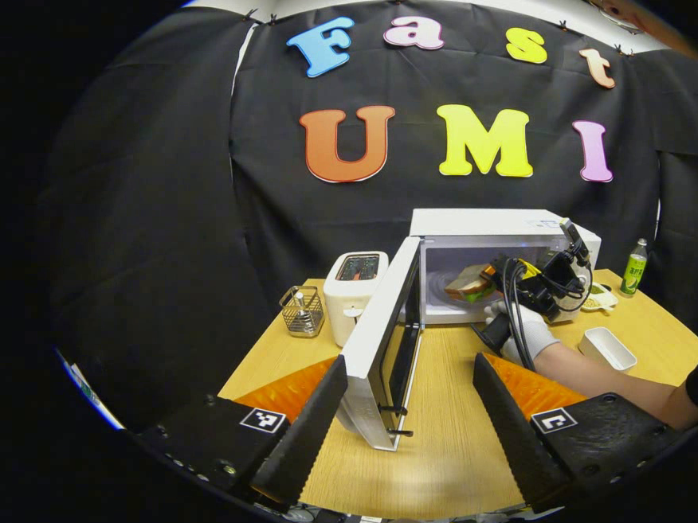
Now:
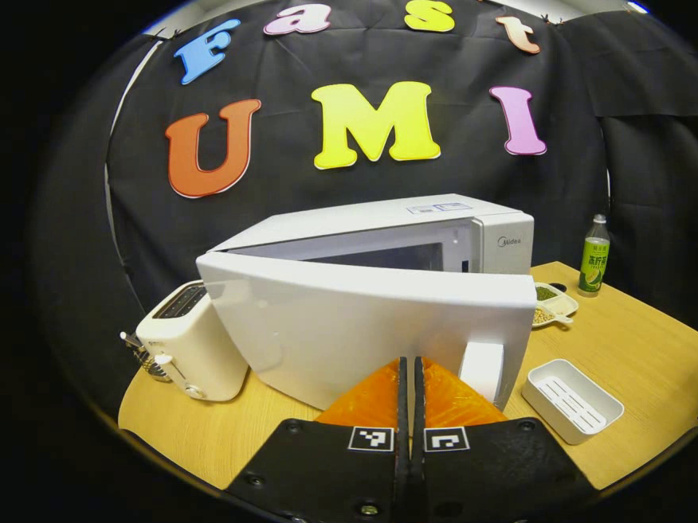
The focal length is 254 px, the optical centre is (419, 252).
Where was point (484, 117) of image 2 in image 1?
[567, 146]
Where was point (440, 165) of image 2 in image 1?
[531, 183]
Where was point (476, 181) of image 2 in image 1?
[557, 198]
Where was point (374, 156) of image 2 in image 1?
[484, 170]
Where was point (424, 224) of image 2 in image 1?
[541, 235]
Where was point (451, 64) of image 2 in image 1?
[544, 96]
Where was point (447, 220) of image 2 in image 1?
[555, 235]
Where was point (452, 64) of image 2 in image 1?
[545, 95]
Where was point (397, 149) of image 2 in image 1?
[501, 166]
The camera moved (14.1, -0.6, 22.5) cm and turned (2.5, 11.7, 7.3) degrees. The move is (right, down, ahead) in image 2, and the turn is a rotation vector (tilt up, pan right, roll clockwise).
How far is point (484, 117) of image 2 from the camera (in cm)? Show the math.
Same point in image 1: (567, 146)
Lens distortion: too large to triangulate
Depth by eye ≈ 68.5 cm
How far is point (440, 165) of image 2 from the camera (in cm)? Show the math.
Same point in image 1: (531, 183)
Lens distortion: too large to triangulate
Depth by eye ≈ 71.4 cm
